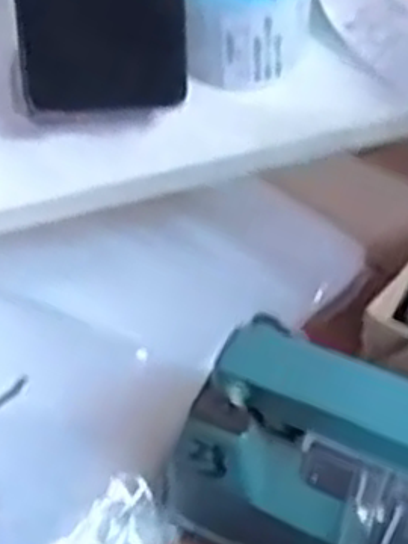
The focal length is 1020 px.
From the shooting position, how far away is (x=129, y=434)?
1.751 ft

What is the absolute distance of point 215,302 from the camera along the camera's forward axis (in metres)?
0.547

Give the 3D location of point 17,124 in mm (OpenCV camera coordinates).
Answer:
(-95, -75, 513)

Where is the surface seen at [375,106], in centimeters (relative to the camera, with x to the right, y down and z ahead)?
(8.5, -8.2, 51.2)

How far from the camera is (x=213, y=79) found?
50.6 cm

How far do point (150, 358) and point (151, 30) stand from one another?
173 millimetres

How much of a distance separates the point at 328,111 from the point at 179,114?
0.244ft

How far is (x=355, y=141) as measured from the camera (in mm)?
518

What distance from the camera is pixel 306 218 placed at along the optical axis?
55.0cm

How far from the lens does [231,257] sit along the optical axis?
546 mm

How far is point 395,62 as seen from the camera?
0.520m

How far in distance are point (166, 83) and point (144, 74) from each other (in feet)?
0.038

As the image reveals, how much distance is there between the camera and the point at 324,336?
575mm

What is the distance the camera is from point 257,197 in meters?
0.544

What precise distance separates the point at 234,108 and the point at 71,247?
0.112 m

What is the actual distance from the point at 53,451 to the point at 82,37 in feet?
0.685

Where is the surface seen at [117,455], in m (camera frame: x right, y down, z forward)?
(-0.045, 0.095, 0.529)
